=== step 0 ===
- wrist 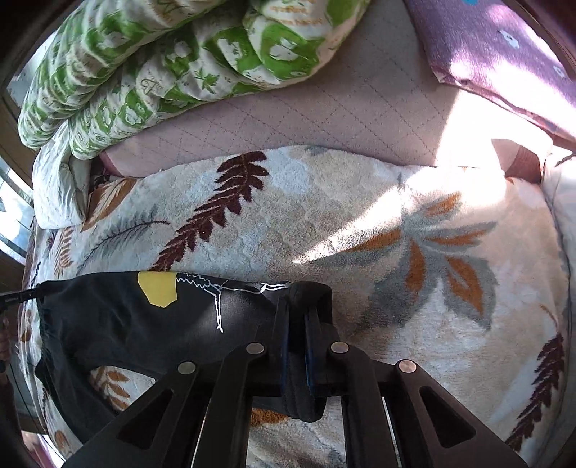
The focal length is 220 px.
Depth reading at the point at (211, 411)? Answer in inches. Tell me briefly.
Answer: Close to 1.7 inches.
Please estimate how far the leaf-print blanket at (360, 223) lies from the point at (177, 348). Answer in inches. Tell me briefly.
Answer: Roughly 7.1 inches.
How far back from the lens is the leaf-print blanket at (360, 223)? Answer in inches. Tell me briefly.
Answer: The leaf-print blanket at (360, 223) sits about 7.0 inches away.
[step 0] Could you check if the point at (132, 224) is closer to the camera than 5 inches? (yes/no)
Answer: no
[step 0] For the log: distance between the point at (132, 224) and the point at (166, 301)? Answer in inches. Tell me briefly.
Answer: Best guess: 6.2 inches.
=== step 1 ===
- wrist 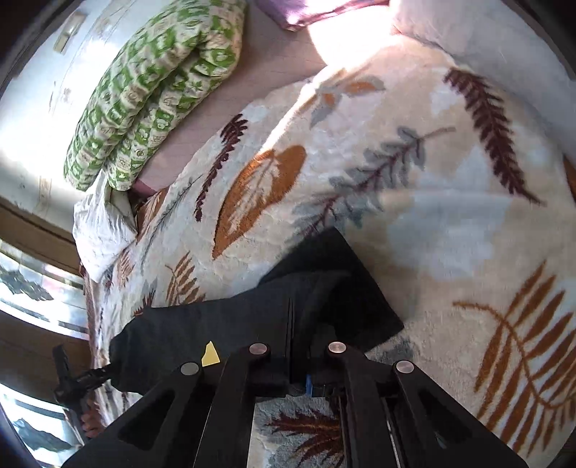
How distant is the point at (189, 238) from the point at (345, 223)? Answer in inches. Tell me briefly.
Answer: ~9.5 inches
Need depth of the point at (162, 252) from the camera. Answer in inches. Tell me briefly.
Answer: Roughly 13.9 inches.
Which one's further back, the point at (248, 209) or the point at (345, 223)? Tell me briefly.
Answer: The point at (248, 209) is deeper.
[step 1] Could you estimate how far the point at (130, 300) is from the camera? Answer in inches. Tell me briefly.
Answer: Depth: 15.3 inches.
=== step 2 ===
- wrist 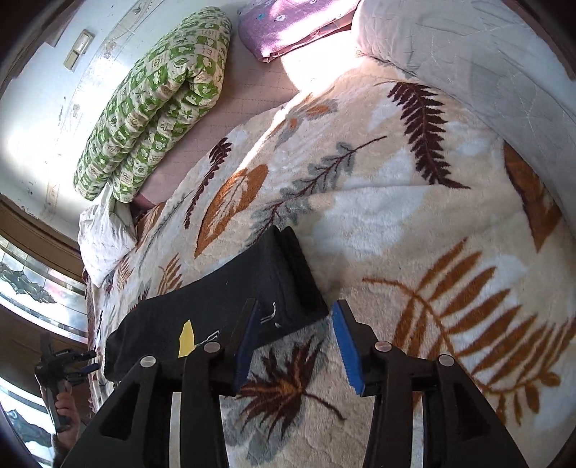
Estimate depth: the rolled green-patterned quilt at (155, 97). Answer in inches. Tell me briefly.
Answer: Somewhere near 9.9 inches.
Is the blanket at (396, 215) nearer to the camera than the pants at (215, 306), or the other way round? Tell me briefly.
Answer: It's the blanket.
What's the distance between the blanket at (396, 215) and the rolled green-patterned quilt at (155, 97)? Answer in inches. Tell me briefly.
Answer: Around 15.7 inches, point to point.
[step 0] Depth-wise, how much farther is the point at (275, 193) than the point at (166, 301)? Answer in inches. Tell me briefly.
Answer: About 1.6 inches.
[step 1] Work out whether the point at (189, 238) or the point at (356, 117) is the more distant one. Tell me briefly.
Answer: The point at (189, 238), it's more distant.
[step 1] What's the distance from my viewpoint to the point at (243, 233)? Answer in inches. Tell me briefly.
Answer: 9.6 inches or so.
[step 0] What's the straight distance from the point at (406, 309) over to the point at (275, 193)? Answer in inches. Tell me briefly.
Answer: I'd say 6.1 inches.
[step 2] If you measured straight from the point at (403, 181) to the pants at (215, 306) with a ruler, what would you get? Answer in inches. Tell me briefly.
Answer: About 8.7 inches, straight-line.
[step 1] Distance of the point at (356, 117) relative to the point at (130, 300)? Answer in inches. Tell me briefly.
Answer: Just about 21.3 inches.
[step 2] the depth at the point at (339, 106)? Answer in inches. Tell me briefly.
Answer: 10.6 inches or so.
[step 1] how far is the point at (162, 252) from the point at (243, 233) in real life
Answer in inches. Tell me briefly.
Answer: 8.4 inches or so.
